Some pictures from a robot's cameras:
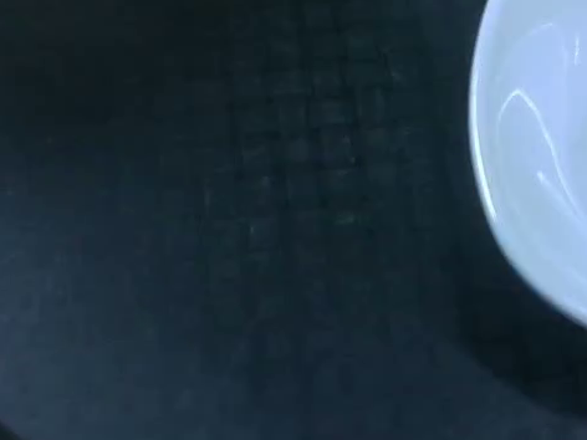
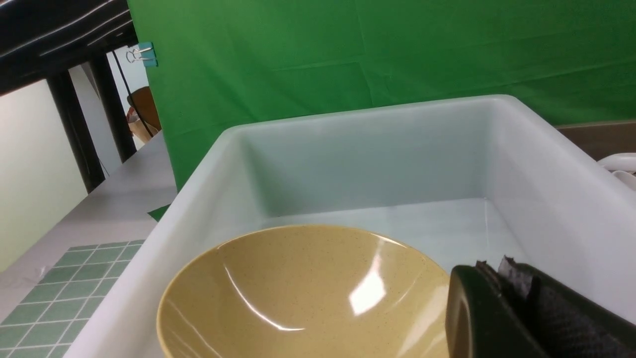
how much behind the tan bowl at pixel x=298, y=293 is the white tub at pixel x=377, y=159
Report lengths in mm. around 224 millimetres
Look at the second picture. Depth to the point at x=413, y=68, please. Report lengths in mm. around 630 millimetres
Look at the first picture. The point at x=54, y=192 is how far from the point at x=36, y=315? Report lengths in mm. around 34 millimetres
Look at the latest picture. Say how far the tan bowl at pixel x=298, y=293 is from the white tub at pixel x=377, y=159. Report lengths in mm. around 283 millimetres
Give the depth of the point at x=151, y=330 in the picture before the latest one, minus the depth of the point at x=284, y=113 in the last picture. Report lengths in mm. -393 millimetres
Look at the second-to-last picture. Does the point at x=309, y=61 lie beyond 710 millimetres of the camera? no
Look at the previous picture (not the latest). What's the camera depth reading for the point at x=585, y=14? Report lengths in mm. around 291 millimetres
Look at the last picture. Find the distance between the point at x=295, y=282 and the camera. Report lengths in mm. around 424 millimetres
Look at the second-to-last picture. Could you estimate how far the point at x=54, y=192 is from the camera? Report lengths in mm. around 300 millimetres
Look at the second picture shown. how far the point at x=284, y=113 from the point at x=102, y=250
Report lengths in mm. around 342 millimetres
